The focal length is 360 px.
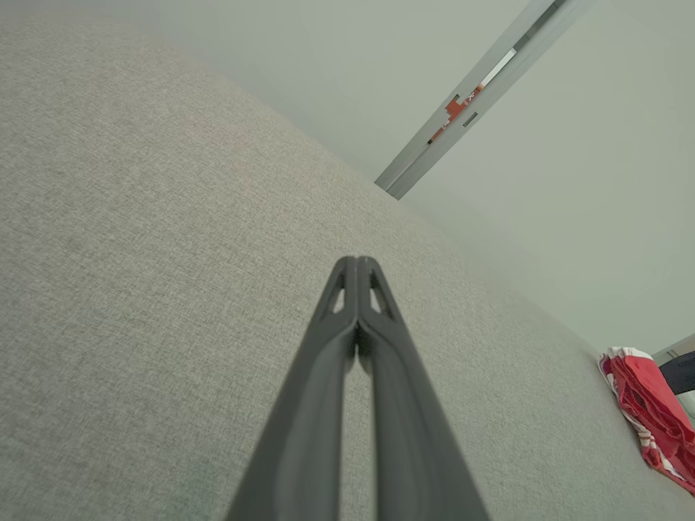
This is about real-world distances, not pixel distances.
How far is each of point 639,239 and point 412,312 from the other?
83.2 centimetres

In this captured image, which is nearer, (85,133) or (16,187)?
(16,187)

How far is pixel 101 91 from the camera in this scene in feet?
0.899

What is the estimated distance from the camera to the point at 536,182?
0.783 metres

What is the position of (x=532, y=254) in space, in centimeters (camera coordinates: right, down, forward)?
(47.1, -1.7, 89.7)

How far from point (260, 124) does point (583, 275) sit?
0.907 metres

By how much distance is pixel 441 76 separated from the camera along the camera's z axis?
2.220 ft

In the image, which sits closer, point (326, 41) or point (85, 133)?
point (85, 133)

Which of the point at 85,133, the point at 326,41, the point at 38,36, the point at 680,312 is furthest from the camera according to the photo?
the point at 680,312

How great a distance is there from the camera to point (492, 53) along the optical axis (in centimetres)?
64.6

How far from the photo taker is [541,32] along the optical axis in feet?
2.026

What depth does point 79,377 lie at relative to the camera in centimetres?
15.6

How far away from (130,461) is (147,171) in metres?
0.183

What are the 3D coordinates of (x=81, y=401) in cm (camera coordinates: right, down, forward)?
(-11.7, 6.2, 15.2)

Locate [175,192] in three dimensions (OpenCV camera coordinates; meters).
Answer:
(-0.124, -0.050, 0.249)

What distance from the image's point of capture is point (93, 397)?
15.6cm

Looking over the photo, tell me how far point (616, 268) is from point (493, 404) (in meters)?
0.814

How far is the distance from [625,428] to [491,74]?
0.633 metres

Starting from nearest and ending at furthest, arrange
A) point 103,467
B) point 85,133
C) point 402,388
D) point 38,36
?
point 402,388 → point 103,467 → point 85,133 → point 38,36

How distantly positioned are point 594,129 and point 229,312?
811 mm

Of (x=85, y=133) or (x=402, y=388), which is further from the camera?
(x=85, y=133)

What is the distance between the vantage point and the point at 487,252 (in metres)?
0.909

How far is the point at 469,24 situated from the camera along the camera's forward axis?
2.031 ft
